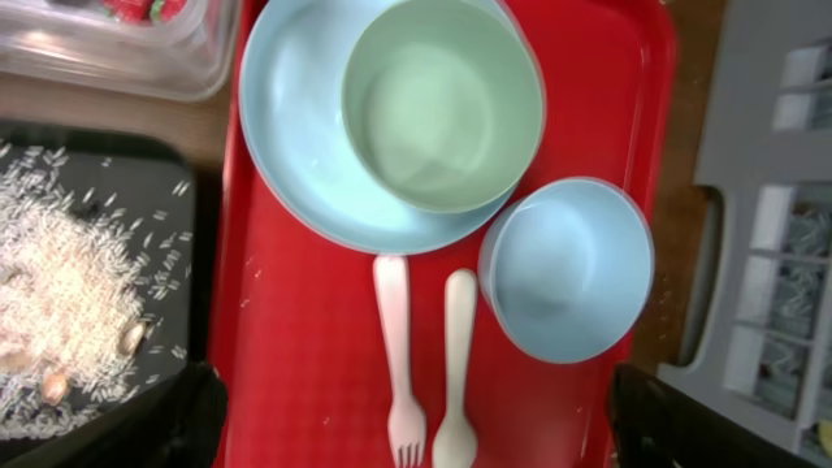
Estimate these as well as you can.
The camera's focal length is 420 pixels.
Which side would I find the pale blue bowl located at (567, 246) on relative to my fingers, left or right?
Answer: right
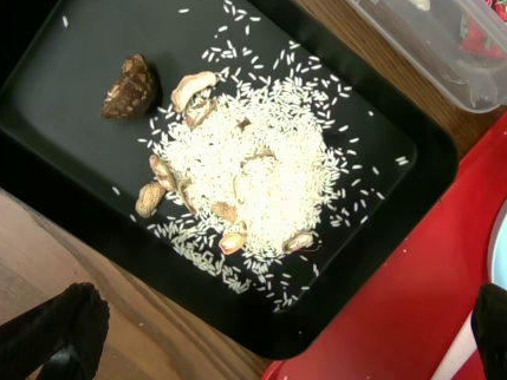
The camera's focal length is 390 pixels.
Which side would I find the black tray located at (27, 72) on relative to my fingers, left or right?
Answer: left
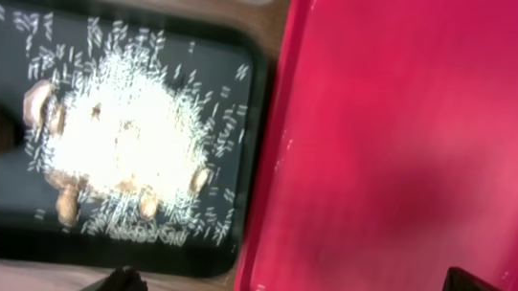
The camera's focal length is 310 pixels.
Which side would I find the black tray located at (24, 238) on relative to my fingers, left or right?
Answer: left
